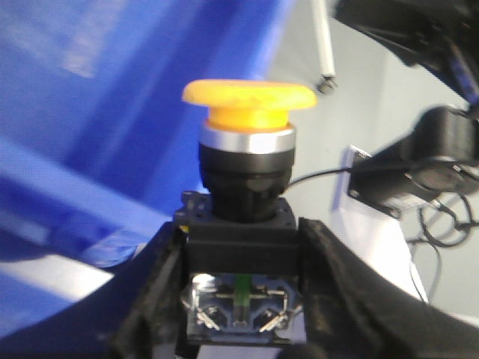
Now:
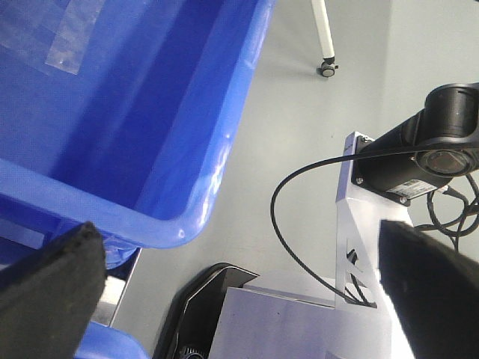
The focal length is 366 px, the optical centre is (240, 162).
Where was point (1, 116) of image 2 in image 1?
[17, 113]
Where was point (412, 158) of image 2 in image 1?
[406, 173]
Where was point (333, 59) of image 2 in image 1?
[333, 78]
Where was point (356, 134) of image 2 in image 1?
[353, 149]
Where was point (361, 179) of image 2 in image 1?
[355, 192]
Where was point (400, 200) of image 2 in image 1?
[391, 213]
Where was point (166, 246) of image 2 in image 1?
hidden
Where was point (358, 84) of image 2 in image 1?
[356, 103]
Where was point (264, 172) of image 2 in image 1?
hidden
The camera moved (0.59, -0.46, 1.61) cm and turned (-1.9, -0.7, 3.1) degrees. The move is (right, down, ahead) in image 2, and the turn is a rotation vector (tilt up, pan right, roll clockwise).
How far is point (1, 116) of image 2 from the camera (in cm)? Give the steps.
Match in image 1: (17, 113)
Lens distortion: small
Corrected for the turn = (17, 113) rotated by (1.9, 0.7, -3.1) degrees = (19, 113)
Shift in x = 19 − 1 = 18 px
Pixels from centre = 19 − 240 = -221 px
Depth = (focal length × move right − pixels from centre × move ahead) / shift = (366 × 0.59 − (-221) × 1.61) / 18 = (215.94 − (-355.81)) / 18 = 571.75 / 18 = 31.8 cm
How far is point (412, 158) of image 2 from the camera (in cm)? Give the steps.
Match in image 1: (406, 173)
Lens distortion: small
Corrected for the turn = (406, 173) rotated by (1.9, 0.7, -3.1) degrees = (411, 152)
Shift in y = 152 − 158 = -6 px, too small to triangulate
Depth ≈ 40.7 cm
